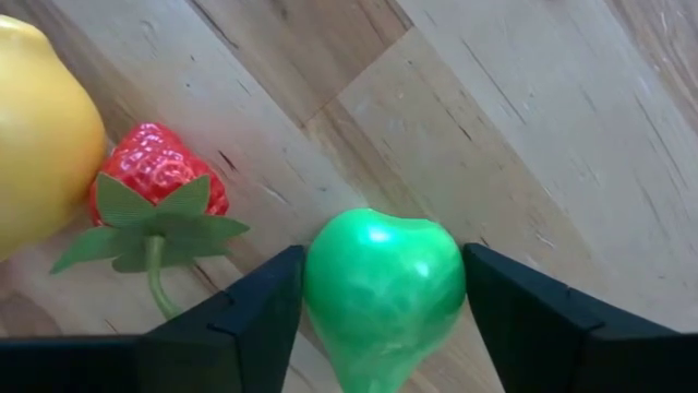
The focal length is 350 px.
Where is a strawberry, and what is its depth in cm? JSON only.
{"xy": [153, 191], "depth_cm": 7.1}
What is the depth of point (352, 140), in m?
0.098
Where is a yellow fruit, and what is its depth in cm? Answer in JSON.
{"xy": [39, 142], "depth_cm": 6.8}
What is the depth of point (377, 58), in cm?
9.3
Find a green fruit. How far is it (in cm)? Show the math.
Pixel: (381, 289)
Endpoints: (305, 300), (462, 300)
Apparent span = 462 - 305 = 157 px
Real span ≈ 4.2 cm
Distance = focal length · real span / apparent span = 350 · 4.2 / 157 = 9.4 cm
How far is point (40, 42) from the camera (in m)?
0.070
